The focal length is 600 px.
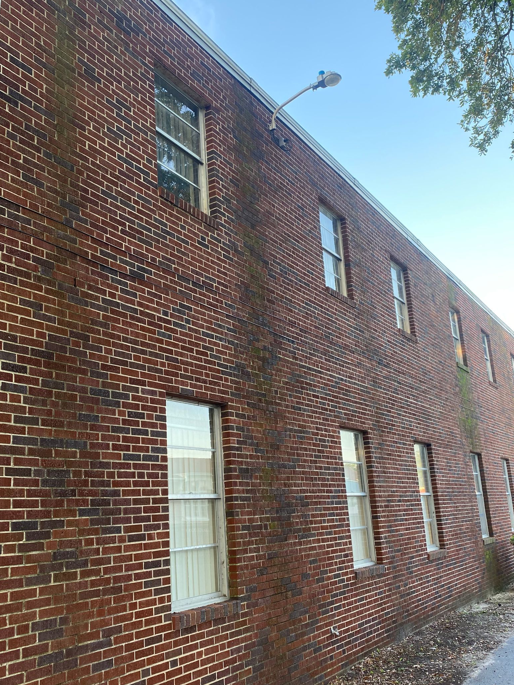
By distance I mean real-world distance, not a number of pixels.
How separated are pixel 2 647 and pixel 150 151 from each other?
441 cm

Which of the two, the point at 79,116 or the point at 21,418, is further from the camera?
the point at 79,116

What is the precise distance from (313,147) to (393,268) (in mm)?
3540

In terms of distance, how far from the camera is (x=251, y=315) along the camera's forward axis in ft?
22.6

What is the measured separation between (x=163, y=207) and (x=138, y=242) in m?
0.60

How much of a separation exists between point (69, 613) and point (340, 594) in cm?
423

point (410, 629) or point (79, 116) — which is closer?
point (79, 116)

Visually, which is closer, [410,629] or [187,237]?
[187,237]

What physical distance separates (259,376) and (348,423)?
89.6 inches

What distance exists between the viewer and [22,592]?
3.75m

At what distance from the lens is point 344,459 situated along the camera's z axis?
8.36m

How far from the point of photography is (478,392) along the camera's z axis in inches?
599

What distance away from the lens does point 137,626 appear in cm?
450

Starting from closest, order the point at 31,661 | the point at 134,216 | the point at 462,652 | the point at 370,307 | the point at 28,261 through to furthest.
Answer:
1. the point at 31,661
2. the point at 28,261
3. the point at 134,216
4. the point at 462,652
5. the point at 370,307

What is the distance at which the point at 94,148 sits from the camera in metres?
5.23

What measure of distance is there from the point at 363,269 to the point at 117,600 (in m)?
7.12

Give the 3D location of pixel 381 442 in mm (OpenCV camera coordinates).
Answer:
(1971, 1578, 9353)

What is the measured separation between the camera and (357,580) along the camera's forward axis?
25.4 feet

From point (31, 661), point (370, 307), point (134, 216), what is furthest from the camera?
point (370, 307)

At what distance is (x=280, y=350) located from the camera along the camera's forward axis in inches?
286

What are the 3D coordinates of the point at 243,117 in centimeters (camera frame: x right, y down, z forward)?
(-17, -284, 764)

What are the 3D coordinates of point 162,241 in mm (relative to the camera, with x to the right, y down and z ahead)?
(-900, -962, 5749)

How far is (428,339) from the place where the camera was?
12440mm
